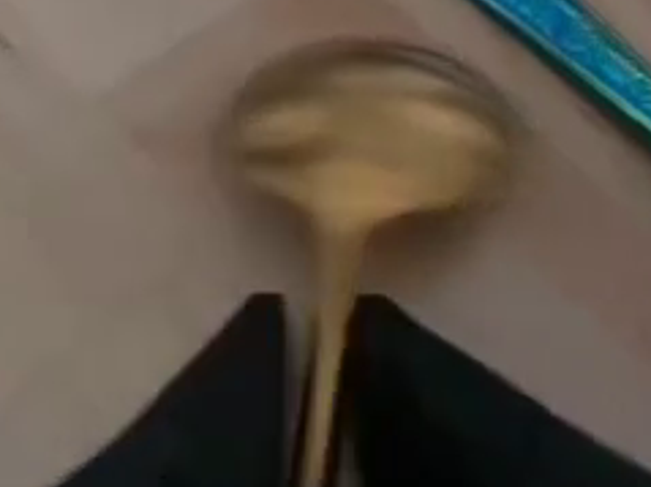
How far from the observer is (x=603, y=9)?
119mm

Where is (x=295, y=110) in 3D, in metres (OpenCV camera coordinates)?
(-0.004, -0.016, 0.105)

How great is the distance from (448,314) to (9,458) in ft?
0.160

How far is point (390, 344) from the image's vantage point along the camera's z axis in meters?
0.092

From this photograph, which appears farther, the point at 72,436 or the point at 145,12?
the point at 145,12

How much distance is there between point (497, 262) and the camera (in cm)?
10.0

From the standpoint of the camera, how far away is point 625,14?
11.8 centimetres

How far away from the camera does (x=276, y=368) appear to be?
0.277ft

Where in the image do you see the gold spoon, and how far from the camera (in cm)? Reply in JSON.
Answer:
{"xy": [360, 156], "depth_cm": 10.3}

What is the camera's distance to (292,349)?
99mm

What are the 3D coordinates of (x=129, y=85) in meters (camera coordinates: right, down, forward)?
(-0.025, -0.020, 0.111)

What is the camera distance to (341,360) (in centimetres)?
9.8

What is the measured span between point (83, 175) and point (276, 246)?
2.6 centimetres

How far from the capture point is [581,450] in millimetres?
71

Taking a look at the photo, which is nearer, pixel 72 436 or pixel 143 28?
pixel 72 436

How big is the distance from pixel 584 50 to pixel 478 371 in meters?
0.048

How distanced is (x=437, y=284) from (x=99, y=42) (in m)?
0.054

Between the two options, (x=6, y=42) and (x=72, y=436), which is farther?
(x=6, y=42)
